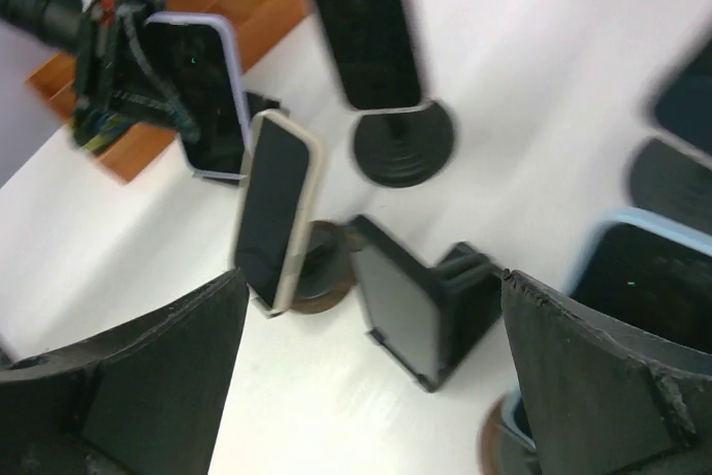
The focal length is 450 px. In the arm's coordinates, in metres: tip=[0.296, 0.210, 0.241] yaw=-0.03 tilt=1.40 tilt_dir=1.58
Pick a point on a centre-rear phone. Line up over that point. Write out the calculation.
Centre-rear phone: pixel (362, 5)
Where the gripper would land: (449, 391)
Error right in the image ≈ -0.017 m
Error up in the image ≈ 0.208 m
Image right, in the arm's axes = (cos(yaw), sin(yaw)) = (cos(-0.03), sin(-0.03)) = (1.000, -0.030)
Image up, in the arm's axes = (-sin(yaw), cos(yaw)) = (0.030, 1.000)
Move = error right × image right + error up × image up = -0.017 × (1.000, -0.030) + 0.208 × (0.030, 1.000) = (-0.011, 0.209) m
Goal = tip + move = (0.296, 0.210) + (-0.011, 0.209) = (0.285, 0.419) m
Length of the move = √((-0.011)² + 0.209²) = 0.209 m
Lined up before the move (within 0.02 m)? 0.209 ≥ 0.02, so no
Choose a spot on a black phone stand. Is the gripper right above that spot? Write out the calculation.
Black phone stand: pixel (402, 139)
Where the gripper would land: (449, 391)
Error right in the image ≈ -0.025 m
Error up in the image ≈ 0.236 m
Image right, in the arm's axes = (cos(yaw), sin(yaw)) = (cos(-0.03), sin(-0.03)) = (1.000, -0.030)
Image up, in the arm's axes = (-sin(yaw), cos(yaw)) = (0.030, 1.000)
Move = error right × image right + error up × image up = -0.025 × (1.000, -0.030) + 0.236 × (0.030, 1.000) = (-0.018, 0.237) m
Goal = tip + move = (0.296, 0.210) + (-0.018, 0.237) = (0.278, 0.447) m
Length of the move = √((-0.018)² + 0.237²) = 0.238 m
Lined up (within 0.02 m)? 0.238 ≥ 0.02, so no
